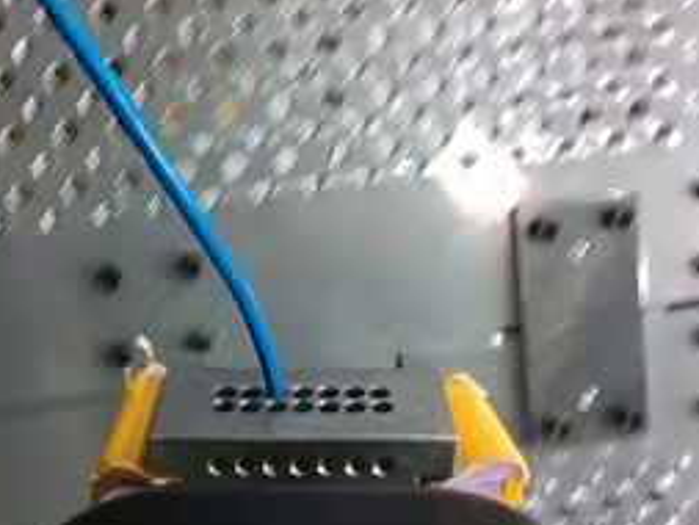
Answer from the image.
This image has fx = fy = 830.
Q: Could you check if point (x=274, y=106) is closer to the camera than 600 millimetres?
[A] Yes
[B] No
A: [A] Yes
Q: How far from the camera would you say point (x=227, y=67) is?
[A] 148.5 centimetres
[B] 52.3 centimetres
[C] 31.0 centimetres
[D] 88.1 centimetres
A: [C] 31.0 centimetres
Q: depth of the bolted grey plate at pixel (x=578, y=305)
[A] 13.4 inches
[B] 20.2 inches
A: [A] 13.4 inches
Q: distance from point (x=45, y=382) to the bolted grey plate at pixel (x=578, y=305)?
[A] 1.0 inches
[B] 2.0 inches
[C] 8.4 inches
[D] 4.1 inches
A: [C] 8.4 inches
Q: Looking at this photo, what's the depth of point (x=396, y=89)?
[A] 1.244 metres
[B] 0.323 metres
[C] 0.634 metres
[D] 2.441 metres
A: [B] 0.323 metres
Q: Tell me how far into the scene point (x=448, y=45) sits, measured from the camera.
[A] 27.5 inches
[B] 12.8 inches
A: [B] 12.8 inches
